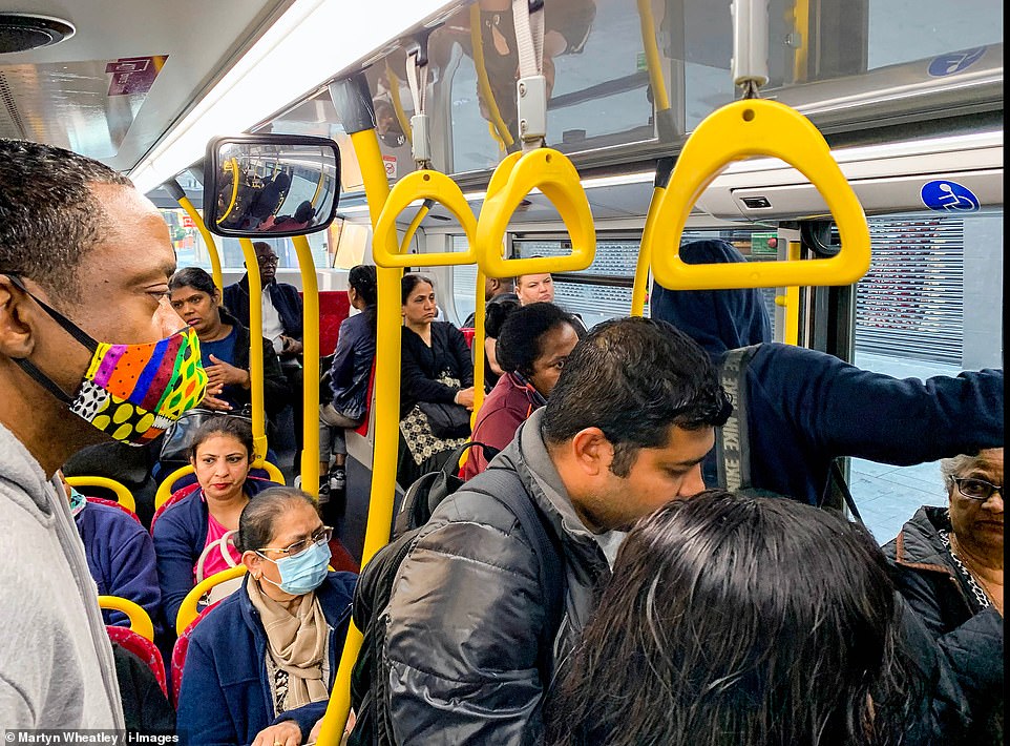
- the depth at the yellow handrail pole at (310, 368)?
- 2.94 m
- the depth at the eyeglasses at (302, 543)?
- 2.49 m
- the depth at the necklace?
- 1.85 m
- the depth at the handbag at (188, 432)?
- 3.20 m
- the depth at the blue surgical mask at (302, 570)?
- 2.47 m
